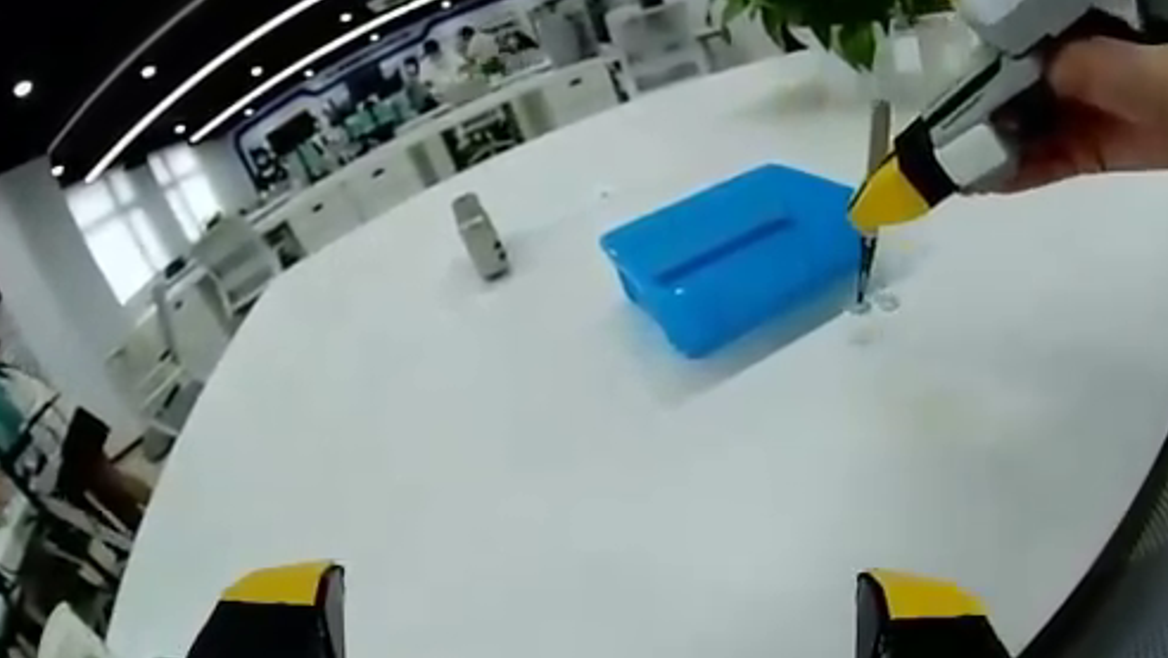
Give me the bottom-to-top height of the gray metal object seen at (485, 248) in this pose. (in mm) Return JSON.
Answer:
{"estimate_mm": 67}
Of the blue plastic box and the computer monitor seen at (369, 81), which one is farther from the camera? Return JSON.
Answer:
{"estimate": "computer monitor"}
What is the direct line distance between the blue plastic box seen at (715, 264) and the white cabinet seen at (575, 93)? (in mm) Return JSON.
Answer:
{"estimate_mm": 2495}
